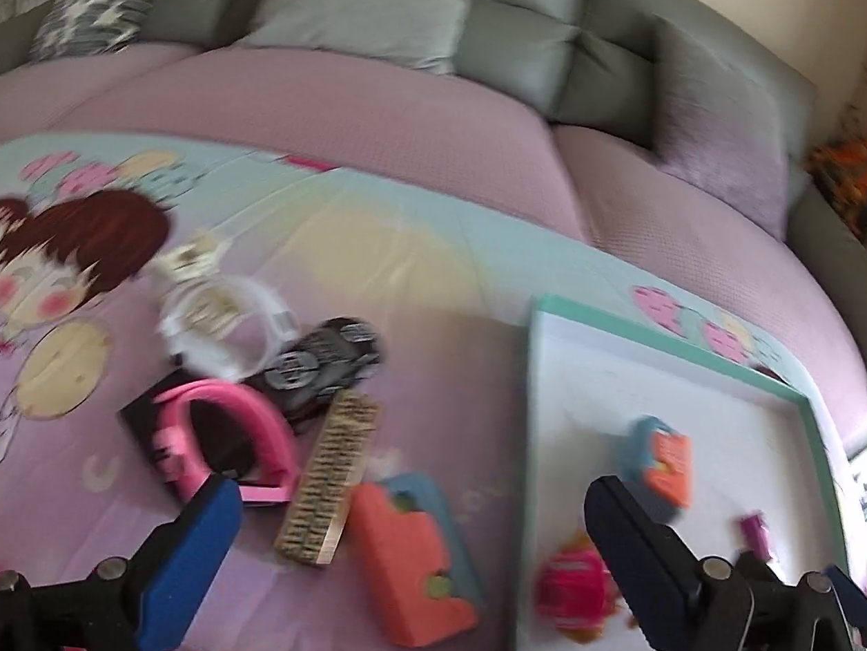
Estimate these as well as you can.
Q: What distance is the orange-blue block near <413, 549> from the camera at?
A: 15.1 cm
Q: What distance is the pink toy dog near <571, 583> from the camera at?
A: 13.3 cm
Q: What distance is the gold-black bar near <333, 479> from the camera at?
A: 16.8 cm
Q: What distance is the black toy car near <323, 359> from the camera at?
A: 18.6 cm
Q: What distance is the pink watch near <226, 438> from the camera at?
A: 15.3 cm
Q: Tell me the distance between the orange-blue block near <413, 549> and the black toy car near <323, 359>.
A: 9.0 cm
